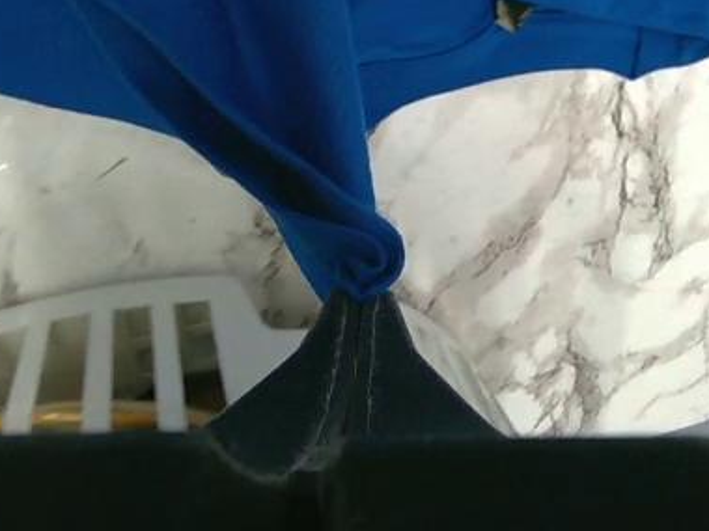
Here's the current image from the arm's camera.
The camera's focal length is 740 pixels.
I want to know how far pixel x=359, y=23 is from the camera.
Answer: The depth is 252 mm.
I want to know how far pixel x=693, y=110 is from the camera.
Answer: The depth is 330 mm.
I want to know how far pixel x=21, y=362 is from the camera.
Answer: The depth is 251 mm.
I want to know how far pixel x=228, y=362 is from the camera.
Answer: The depth is 259 mm.
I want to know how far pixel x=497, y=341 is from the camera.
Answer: The depth is 395 mm.
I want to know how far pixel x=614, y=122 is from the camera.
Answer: The depth is 321 mm.
